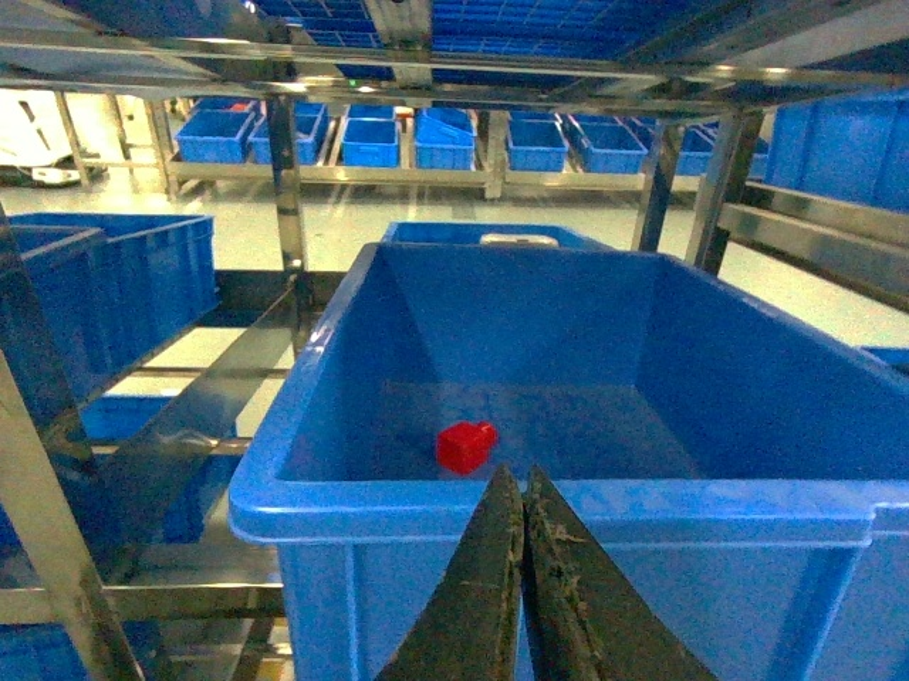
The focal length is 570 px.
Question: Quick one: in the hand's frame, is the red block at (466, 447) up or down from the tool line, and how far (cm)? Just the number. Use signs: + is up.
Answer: -25.9

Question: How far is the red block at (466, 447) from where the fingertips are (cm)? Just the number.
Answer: 41.3

